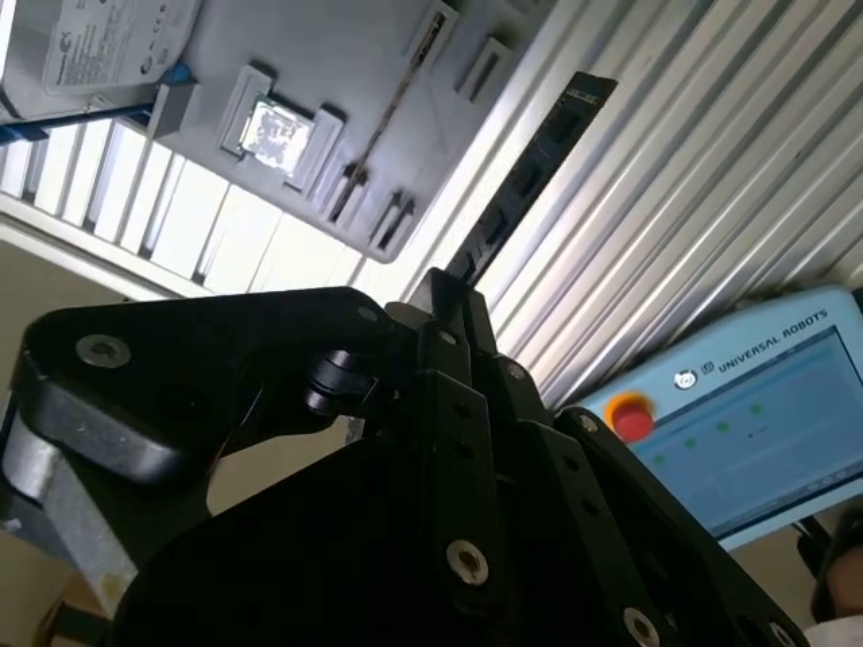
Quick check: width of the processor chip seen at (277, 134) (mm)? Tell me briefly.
The processor chip seen at (277, 134) is roughly 38mm across.
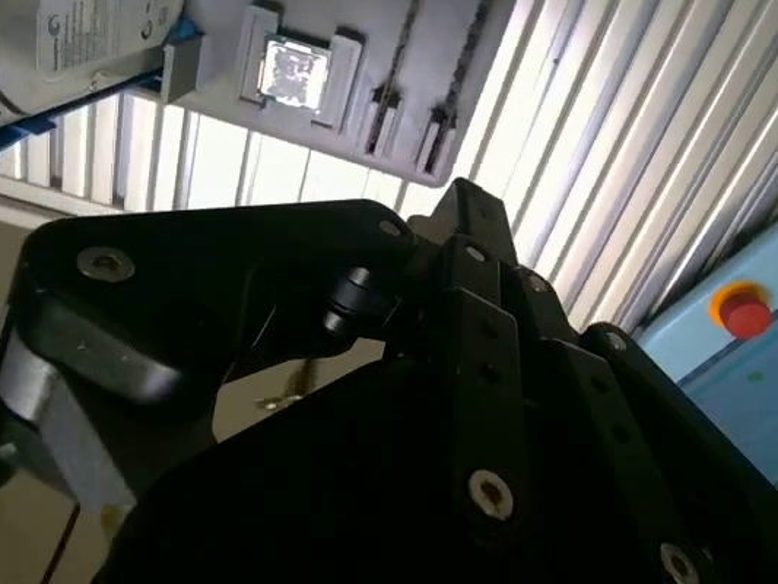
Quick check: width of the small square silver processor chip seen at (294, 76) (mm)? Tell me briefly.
The small square silver processor chip seen at (294, 76) is roughly 36mm across.
